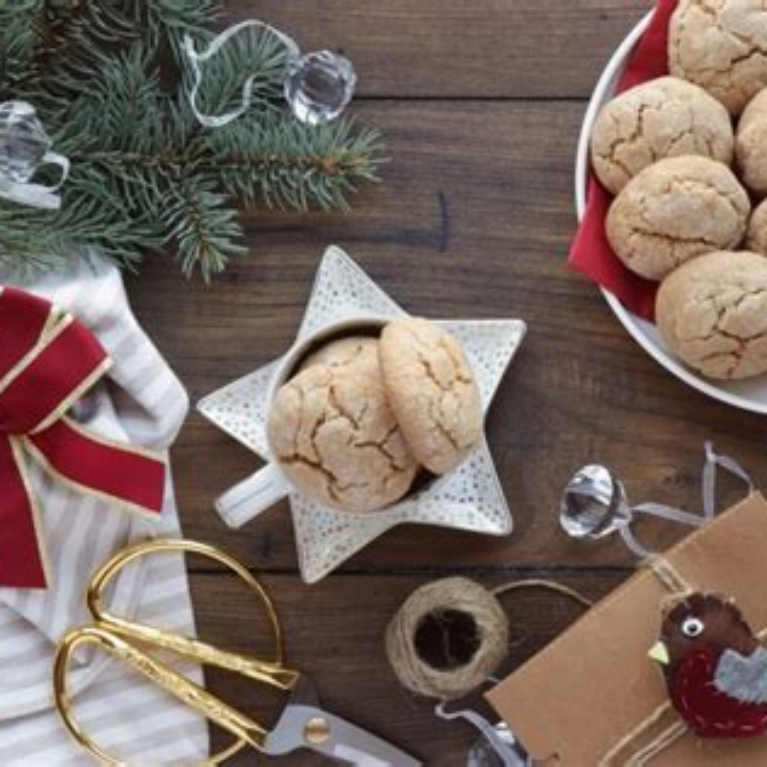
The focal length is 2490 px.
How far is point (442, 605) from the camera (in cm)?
101.6
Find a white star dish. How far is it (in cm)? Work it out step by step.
Position in the image: (428, 501)
Edges: (319, 268), (421, 523)
Apparent span = sqrt((421 - 319)^2 + (523 - 268)^2) = 275 px
True span ≈ 11.6 cm
Depth = focal length * true span / apparent span = 2490 * 11.6 / 275 = 105.0 cm
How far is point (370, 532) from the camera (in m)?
1.048
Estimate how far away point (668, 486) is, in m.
1.063
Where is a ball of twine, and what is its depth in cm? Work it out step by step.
Position in the image: (438, 610)
Edges: (399, 680), (496, 598)
Apparent span = sqrt((496 - 399)^2 + (680 - 598)^2) = 127 px
True span ≈ 5.2 cm
Depth = focal length * true span / apparent span = 2490 * 5.2 / 127 = 102.0 cm
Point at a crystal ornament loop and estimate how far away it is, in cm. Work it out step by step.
Position in the image: (302, 81)
Edges: (188, 69), (353, 86)
Apparent span = sqrt((353 - 188)^2 + (86 - 69)^2) = 166 px
True span ≈ 6.9 cm
Depth = focal length * true span / apparent span = 2490 * 6.9 / 166 = 103.5 cm
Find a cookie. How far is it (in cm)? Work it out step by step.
Position in the image: (341, 430)
Edges: (319, 350), (365, 510)
Apparent span = sqrt((365 - 319)^2 + (510 - 350)^2) = 166 px
True span ≈ 6.6 cm
Depth = focal length * true span / apparent span = 2490 * 6.6 / 166 = 99.0 cm
